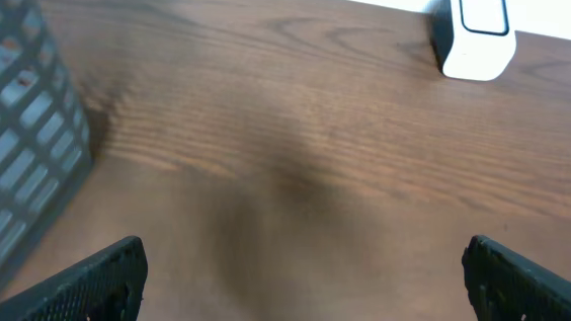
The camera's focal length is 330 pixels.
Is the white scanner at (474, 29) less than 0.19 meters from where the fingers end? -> no
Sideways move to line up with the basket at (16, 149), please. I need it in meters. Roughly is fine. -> left: 0.18
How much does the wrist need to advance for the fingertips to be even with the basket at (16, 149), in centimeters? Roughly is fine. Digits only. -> 11
